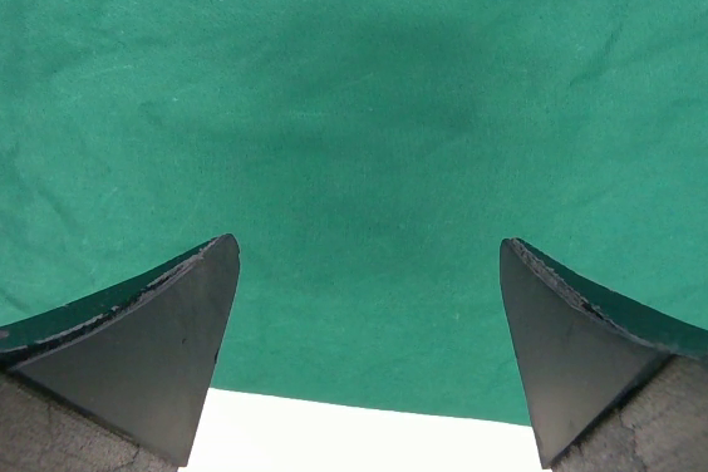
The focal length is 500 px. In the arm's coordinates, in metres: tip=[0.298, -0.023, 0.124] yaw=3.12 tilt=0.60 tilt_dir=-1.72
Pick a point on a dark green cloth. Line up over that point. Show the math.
Dark green cloth: at (373, 80)
Where the gripper would land: (360, 162)
Gap right in the picture: about 0.006 m
Gap up in the picture: about 0.041 m
Picture right, in the arm's axes = (cos(yaw), sin(yaw)) = (cos(3.12), sin(3.12)) = (-1.000, 0.022)
Picture up, in the arm's axes = (-sin(yaw), cos(yaw)) = (-0.022, -1.000)
Move = gap right * picture right + gap up * picture up = 0.006 * (-1.000, 0.022) + 0.041 * (-0.022, -1.000) = (-0.007, -0.041) m
Target = tip + move = (0.298, -0.023) + (-0.007, -0.041) = (0.291, -0.064) m
Length of the move = sqrt((-0.007)^2 + (-0.041)^2) = 0.042 m
Lined up before moving (within 0.02 m)? 0.042 >= 0.02, so no
